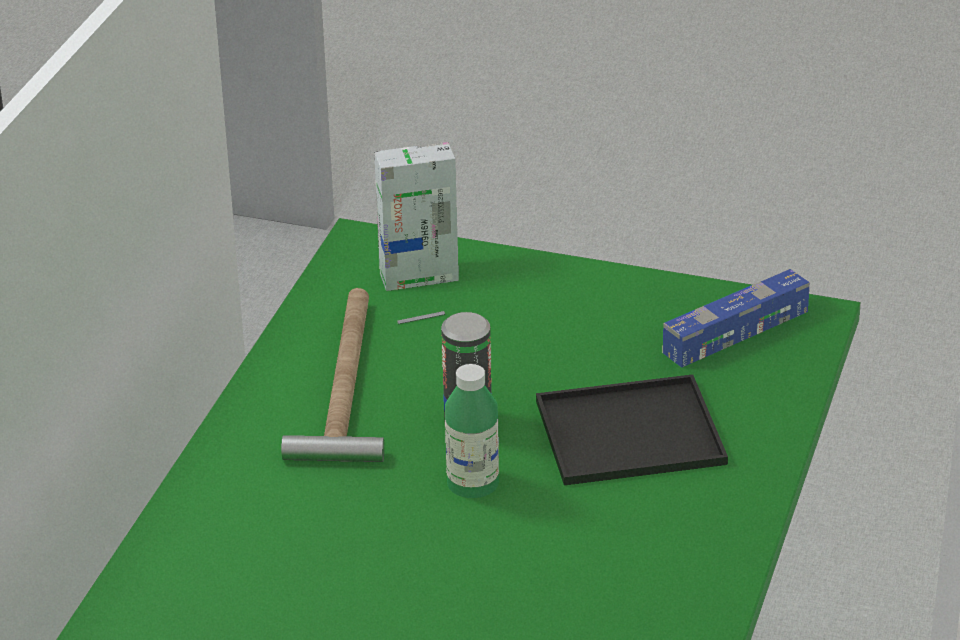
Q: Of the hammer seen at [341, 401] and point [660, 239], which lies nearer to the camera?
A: hammer seen at [341, 401]
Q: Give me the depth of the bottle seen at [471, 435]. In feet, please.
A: 8.7
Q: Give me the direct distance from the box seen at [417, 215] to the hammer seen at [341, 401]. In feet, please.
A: 0.9
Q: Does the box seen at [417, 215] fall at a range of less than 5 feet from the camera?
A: no
